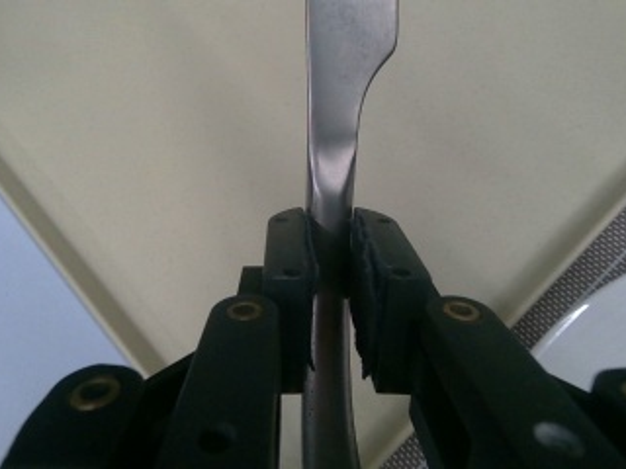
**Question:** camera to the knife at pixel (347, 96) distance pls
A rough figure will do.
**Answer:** 10 centimeters.

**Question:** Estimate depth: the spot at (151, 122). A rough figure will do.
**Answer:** 20 centimeters.

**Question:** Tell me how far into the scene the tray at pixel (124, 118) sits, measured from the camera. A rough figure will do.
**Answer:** 20 centimeters.

